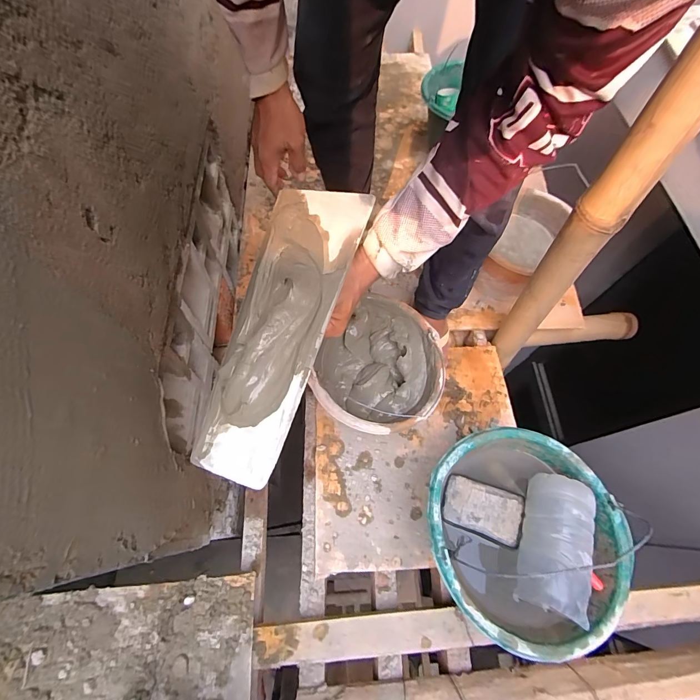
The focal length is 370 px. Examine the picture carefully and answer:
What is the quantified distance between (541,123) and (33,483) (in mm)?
470

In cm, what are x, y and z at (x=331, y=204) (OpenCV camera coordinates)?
(-2.0, -15.3, 37.7)

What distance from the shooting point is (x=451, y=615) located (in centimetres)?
59.5

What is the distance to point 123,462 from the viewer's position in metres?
0.36

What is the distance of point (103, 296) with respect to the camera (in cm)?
34.4

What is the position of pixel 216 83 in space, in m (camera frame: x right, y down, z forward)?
(-0.275, -0.553, 0.733)

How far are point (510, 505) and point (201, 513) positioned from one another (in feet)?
1.52

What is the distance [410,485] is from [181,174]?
2.172 feet

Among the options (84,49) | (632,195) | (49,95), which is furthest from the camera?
(632,195)

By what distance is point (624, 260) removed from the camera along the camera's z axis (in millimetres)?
1126

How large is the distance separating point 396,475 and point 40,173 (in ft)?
2.16

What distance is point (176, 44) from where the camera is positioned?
0.54 metres

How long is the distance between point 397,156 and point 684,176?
2.247ft

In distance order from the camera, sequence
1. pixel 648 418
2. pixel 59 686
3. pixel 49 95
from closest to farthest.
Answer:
1. pixel 49 95
2. pixel 59 686
3. pixel 648 418

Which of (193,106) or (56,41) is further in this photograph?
(193,106)

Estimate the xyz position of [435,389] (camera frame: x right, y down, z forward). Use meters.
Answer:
(0.142, 0.064, 0.613)

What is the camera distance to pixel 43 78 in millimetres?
277

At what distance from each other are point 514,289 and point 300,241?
0.62m

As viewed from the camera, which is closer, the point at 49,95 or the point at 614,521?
the point at 49,95

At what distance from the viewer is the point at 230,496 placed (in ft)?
2.44

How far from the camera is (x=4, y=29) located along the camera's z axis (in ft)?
0.79

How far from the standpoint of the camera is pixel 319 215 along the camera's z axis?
380 millimetres

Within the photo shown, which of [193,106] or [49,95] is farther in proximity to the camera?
[193,106]
